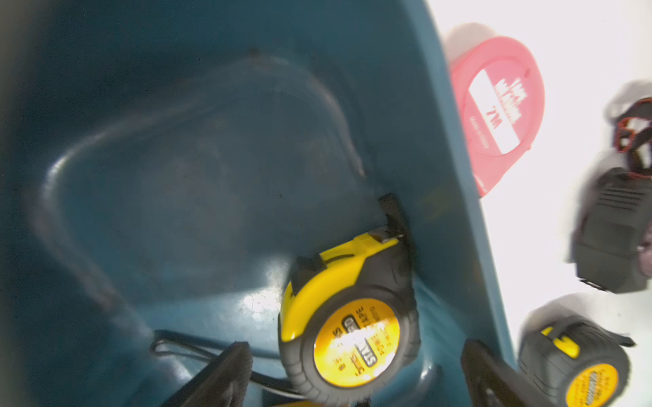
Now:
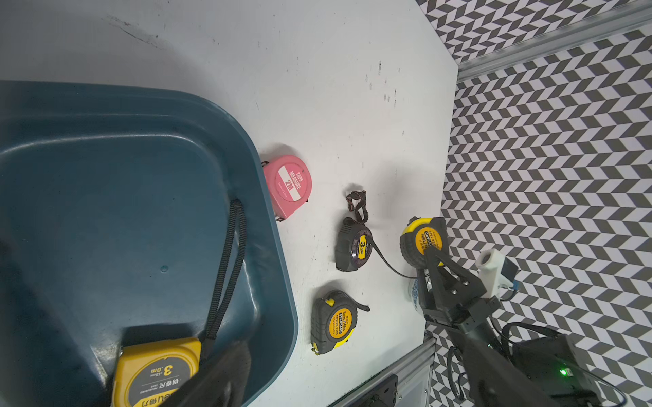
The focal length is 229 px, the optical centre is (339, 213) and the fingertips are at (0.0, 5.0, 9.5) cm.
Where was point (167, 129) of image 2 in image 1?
[242, 56]
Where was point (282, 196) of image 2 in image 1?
[479, 147]
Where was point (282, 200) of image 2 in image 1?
[479, 157]
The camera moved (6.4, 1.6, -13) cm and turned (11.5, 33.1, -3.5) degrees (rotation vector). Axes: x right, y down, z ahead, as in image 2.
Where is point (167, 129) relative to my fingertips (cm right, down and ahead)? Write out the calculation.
In image 1: (242, 56)
Lens distortion: small
Without the rotation = (242, 56) rotated by (-11.5, -33.1, 3.5) degrees = (57, 42)
Disparity in x = 57 - 167 = -110 px
Pixels from centre = 57 - 339 = -282 px
Depth = (focal length * move right - pixels from centre * move ahead) / disparity = (229 * 6.4 - (-282) * (-13)) / (-110) = (1465.6 - 3666) / (-110) = -2200.4 / (-110) = 20.0 cm
Right of the camera: about -15.2 cm
Down from the camera: about -7.0 cm
From the fingertips = (right, down, depth) - fingertips = (-15.2, -7.0, 20.0) - (0.0, 5.0, 9.5) = (-15.2, -12.0, 10.5) cm
Between the fingers? no
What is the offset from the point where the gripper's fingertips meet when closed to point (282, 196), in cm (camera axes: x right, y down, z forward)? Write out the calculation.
In image 1: (479, 147)
Lens distortion: small
Without the rotation = (479, 147) rotated by (-11.5, -33.1, 3.5) degrees = (332, 205)
Disparity in x = 332 - 282 = 50 px
Pixels from centre = 332 - 339 = -7 px
Depth = (focal length * move right - pixels from centre * move ahead) / disparity = (229 * 6.4 - (-7) * (-13)) / 50 = (1465.6 - 91) / 50 = 1374.6 / 50 = 27.5 cm
Right of the camera = (x - centre x) * depth / focal length = (282 - 339) * 27.5 / 229 = -6.8 cm
Down from the camera = (y - centre y) * depth / focal length = (196 - 213) * 27.5 / 229 = -2.0 cm
From the fingertips = (right, down, depth) - fingertips = (-6.8, -2.0, 27.5) - (0.0, 5.0, 9.5) = (-6.8, -7.0, 18.0) cm
Between the fingers? no
